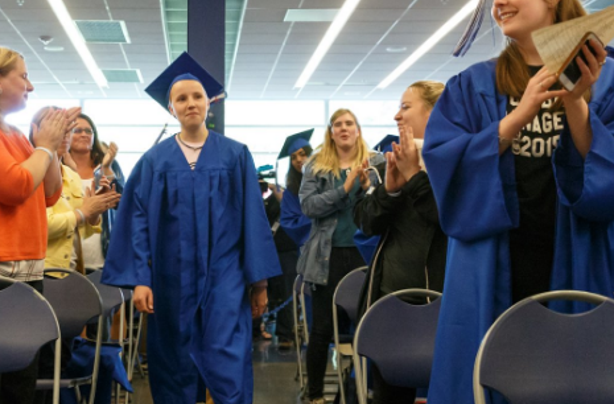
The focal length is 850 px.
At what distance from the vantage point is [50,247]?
3.89 m

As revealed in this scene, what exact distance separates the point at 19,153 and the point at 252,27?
8457 mm

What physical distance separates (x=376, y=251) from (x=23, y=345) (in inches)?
63.0

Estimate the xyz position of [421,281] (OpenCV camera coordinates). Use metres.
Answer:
(0.43, 0.31, 3.40)

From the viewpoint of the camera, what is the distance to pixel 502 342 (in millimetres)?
1732

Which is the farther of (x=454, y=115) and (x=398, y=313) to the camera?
(x=398, y=313)

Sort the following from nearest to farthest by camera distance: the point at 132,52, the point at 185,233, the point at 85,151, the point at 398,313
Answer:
the point at 398,313
the point at 185,233
the point at 85,151
the point at 132,52

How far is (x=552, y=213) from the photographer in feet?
6.46

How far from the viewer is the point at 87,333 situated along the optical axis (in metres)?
4.21

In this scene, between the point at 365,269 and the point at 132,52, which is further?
the point at 132,52

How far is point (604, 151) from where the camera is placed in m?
1.81

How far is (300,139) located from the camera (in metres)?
6.23

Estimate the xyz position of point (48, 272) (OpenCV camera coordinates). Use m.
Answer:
(-1.10, 0.30, 3.51)

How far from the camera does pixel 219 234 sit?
3.28 metres

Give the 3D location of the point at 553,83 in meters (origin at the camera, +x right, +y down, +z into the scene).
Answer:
(0.47, -0.23, 1.71)

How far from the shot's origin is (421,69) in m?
13.9

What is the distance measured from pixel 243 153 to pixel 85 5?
22.1 feet

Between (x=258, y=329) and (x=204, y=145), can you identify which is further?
(x=258, y=329)

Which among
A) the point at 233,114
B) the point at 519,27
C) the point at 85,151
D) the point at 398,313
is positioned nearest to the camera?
the point at 519,27

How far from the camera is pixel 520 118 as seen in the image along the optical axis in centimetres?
178

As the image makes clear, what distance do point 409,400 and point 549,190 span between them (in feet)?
3.34

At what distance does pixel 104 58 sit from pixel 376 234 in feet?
32.2

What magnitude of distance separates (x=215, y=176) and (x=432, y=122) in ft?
4.79
